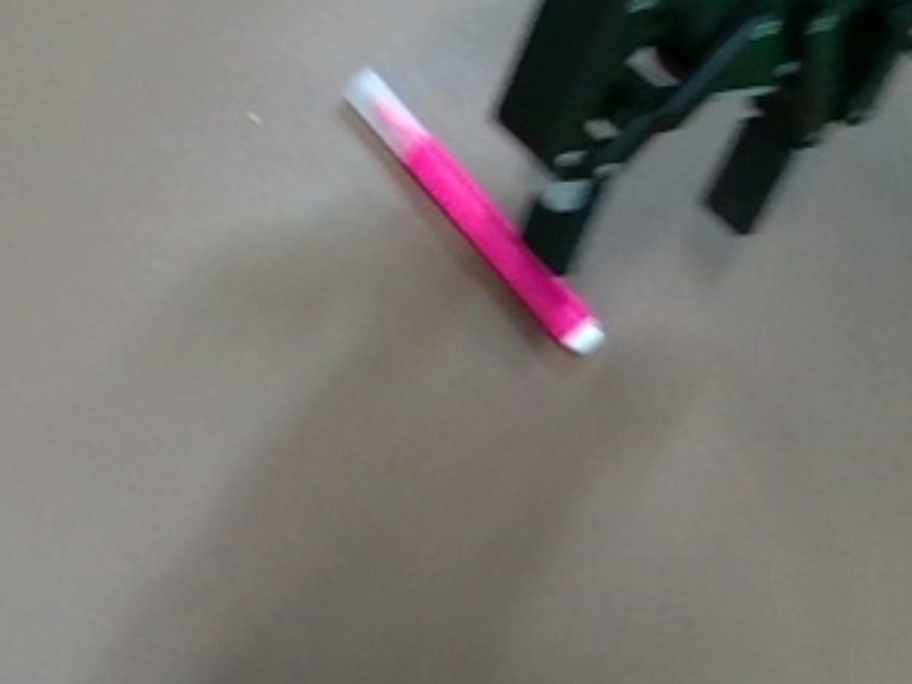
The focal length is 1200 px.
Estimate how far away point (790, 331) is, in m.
0.480
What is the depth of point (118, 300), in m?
0.401
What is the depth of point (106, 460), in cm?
37.4
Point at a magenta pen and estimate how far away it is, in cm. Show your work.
Position in the image: (479, 223)
Edges: (353, 80), (593, 350)
Size in pixels = sqrt((593 - 353)^2 + (350 - 80)^2) = 361 px
Physical size ≈ 13.9 cm
Depth = focal length * physical size / size in pixels = 1200 * 13.9 / 361 = 46.2 cm
